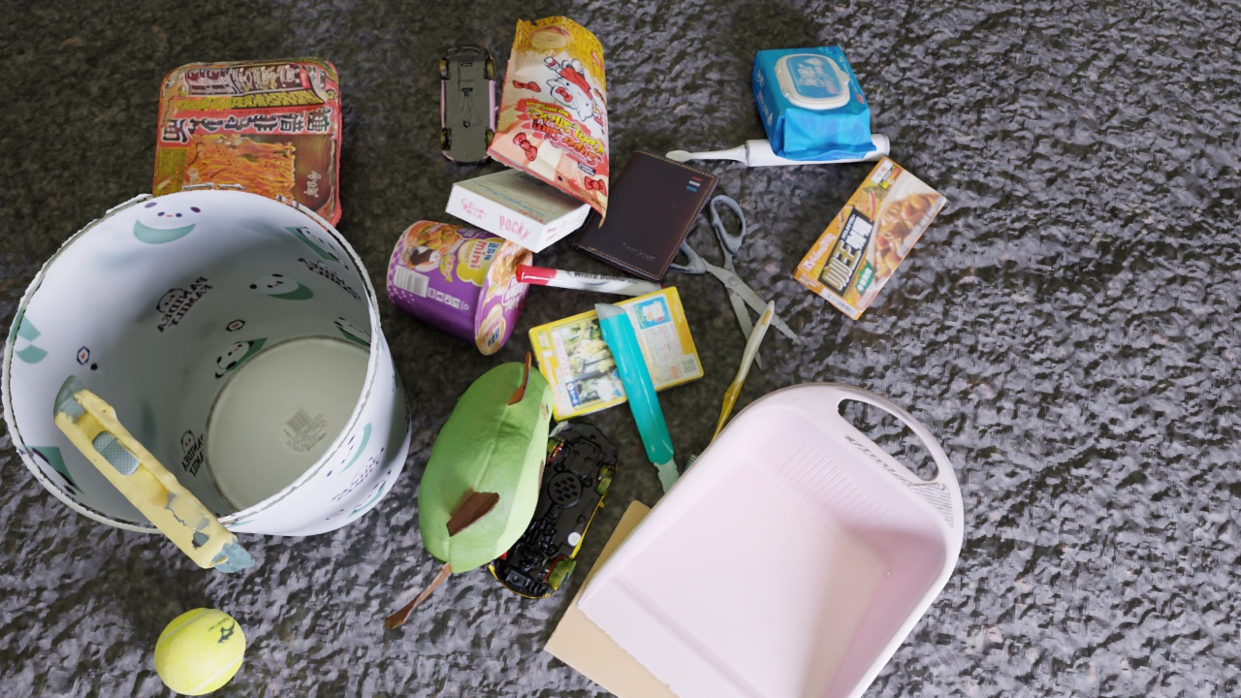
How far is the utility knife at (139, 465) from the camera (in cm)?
52.1
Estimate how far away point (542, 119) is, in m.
0.782
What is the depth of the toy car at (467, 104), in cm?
87.6
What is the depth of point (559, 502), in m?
0.737
